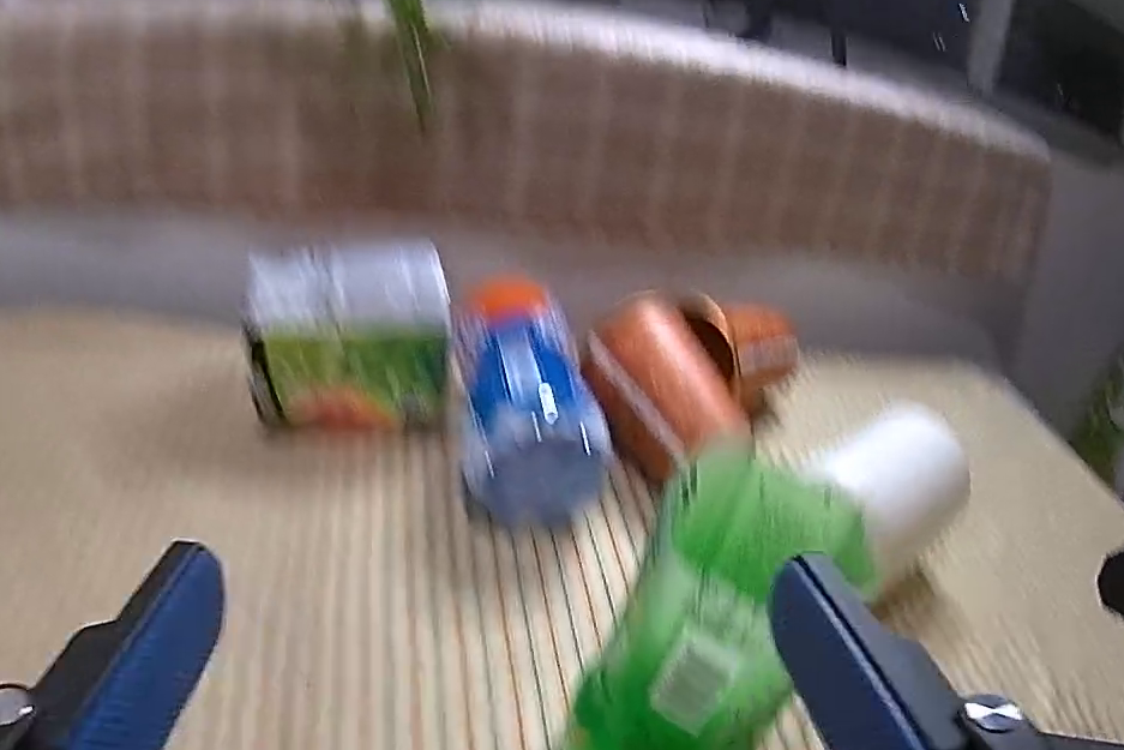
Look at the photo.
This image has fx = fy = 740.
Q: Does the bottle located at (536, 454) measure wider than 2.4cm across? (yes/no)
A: yes
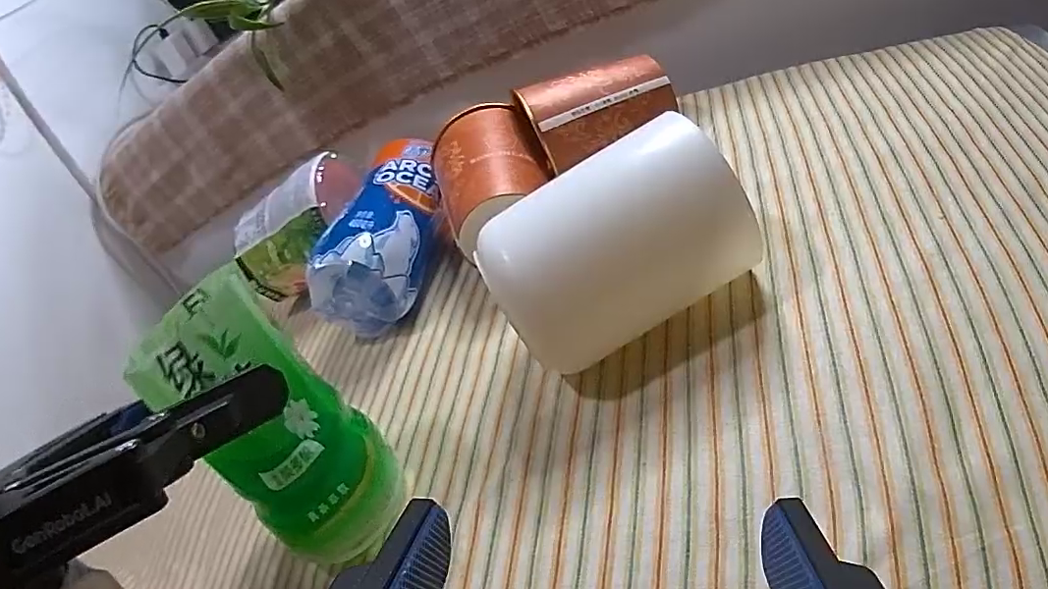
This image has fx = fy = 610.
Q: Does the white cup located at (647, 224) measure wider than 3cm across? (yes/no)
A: yes
